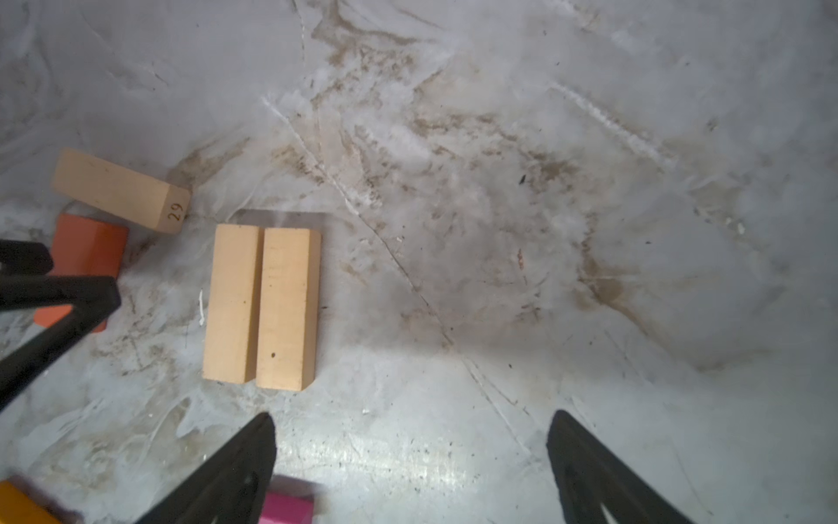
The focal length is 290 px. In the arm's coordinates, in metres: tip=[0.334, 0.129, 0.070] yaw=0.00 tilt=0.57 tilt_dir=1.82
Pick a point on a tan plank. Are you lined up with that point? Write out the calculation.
Tan plank: at (292, 246)
Where the gripper would land: (426, 375)
Error right in the picture ≈ -0.065 m
Error up in the picture ≈ 0.061 m
Picture right, in the arm's axes = (cos(yaw), sin(yaw)) = (cos(0.00), sin(0.00)) = (1.000, 0.000)
Picture up, in the arm's axes = (-sin(yaw), cos(yaw)) = (0.000, 1.000)
Move = error right × picture right + error up × picture up = -0.065 × (1.000, 0.000) + 0.061 × (0.000, 1.000) = (-0.065, 0.061) m
Goal = tip + move = (0.334, 0.129) + (-0.065, 0.061) = (0.269, 0.190) m
Distance to move = √((-0.065)² + 0.061²) = 0.089 m
Lined up (within 0.02 m)? 0.089 ≥ 0.02, so no
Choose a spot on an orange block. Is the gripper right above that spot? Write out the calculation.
Orange block: at (88, 243)
Where the gripper would land: (426, 375)
Error right in the picture ≈ -0.185 m
Error up in the picture ≈ 0.066 m
Picture right, in the arm's axes = (cos(yaw), sin(yaw)) = (cos(0.00), sin(0.00)) = (1.000, 0.000)
Picture up, in the arm's axes = (-sin(yaw), cos(yaw)) = (0.000, 1.000)
Move = error right × picture right + error up × picture up = -0.185 × (1.000, 0.000) + 0.066 × (0.000, 1.000) = (-0.185, 0.066) m
Goal = tip + move = (0.334, 0.129) + (-0.185, 0.066) = (0.149, 0.195) m
Distance to move = √((-0.185)² + 0.066²) = 0.196 m
Lined up (within 0.02 m)? 0.196 ≥ 0.02, so no
